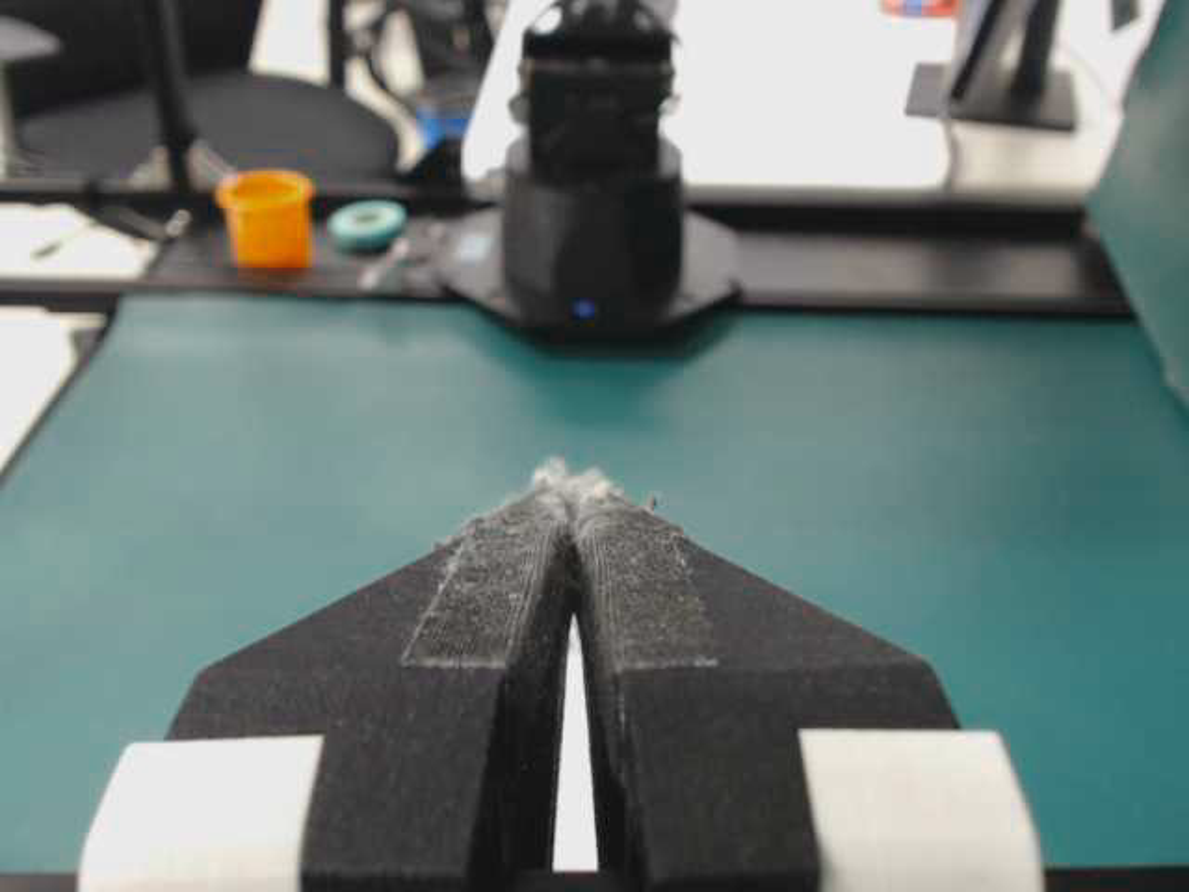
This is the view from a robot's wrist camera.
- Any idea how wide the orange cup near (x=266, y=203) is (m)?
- 0.057 m
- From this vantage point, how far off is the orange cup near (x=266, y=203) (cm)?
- 83.4 cm
